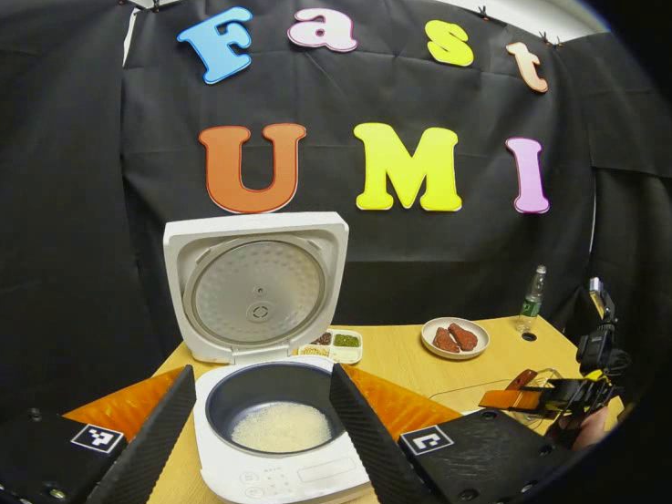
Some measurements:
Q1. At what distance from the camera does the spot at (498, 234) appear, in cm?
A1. 84

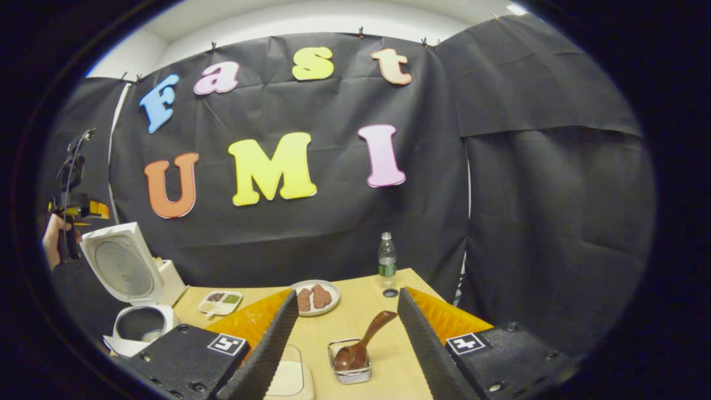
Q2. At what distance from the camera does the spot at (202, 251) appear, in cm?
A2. 69

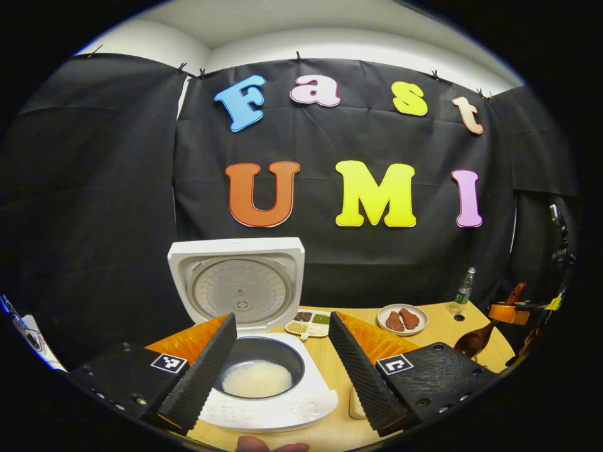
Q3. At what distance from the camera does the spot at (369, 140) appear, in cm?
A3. 69

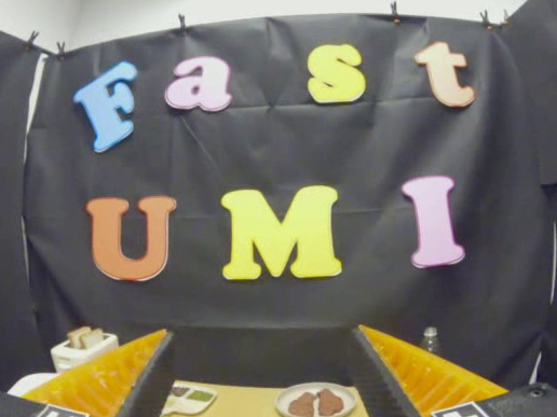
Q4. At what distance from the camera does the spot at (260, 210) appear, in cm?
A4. 107

